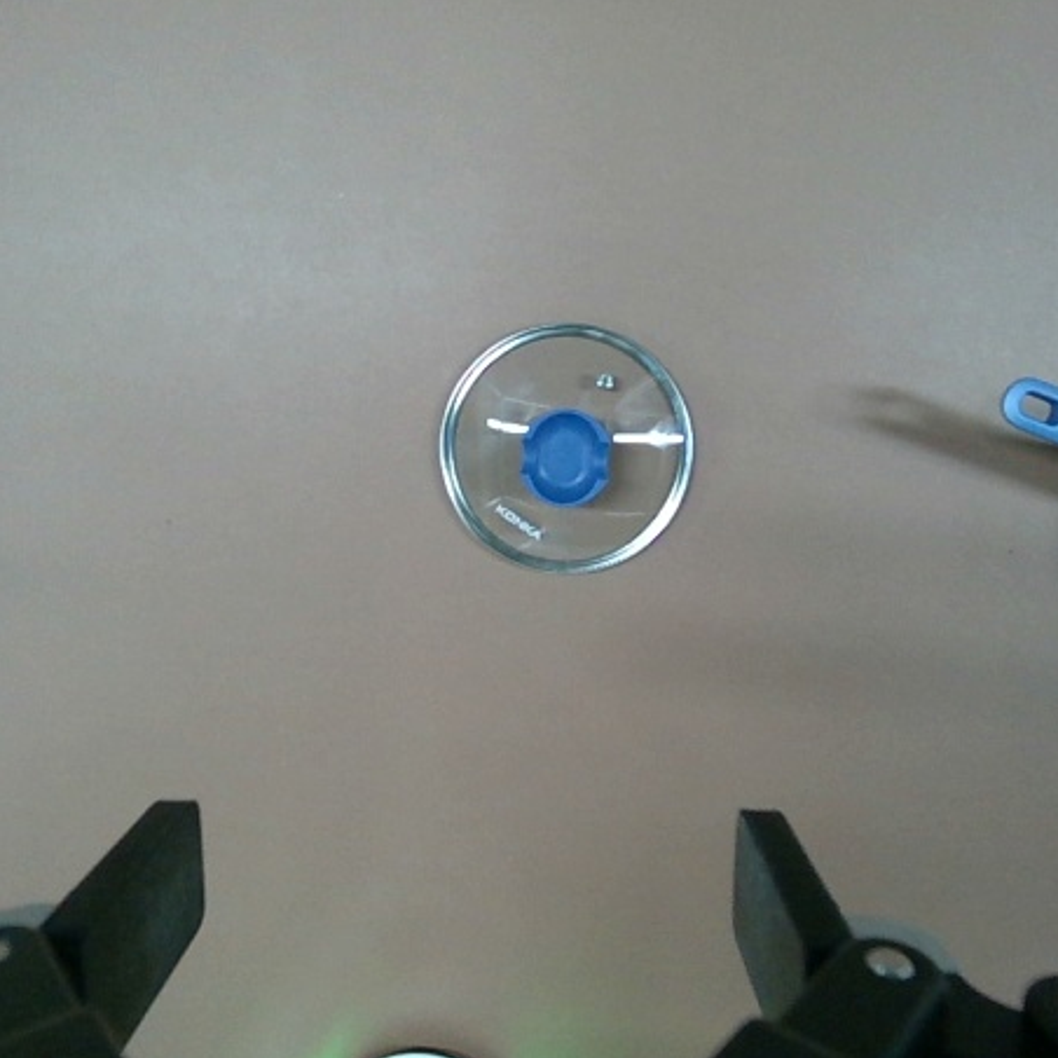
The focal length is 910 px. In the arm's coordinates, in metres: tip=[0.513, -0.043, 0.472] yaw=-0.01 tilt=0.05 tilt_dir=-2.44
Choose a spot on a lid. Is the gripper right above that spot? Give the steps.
Lid: pixel (569, 424)
Going straight down, the gripper lands at: (536, 526)
Error right in the image ≈ 0.024 m
Error up in the image ≈ 0.071 m
Image right, in the arm's axes = (cos(yaw), sin(yaw)) = (cos(-0.01), sin(-0.01)) = (1.000, -0.010)
Image up, in the arm's axes = (-sin(yaw), cos(yaw)) = (0.010, 1.000)
Move = error right × image right + error up × image up = 0.024 × (1.000, -0.010) + 0.071 × (0.010, 1.000) = (0.025, 0.071) m
New position = tip + move = (0.513, -0.043) + (0.025, 0.071) = (0.538, 0.028) m
Length of the move = √(0.025² + 0.071²) = 0.075 m
Lined up (within 0.02 m)? 0.075 ≥ 0.02, so no
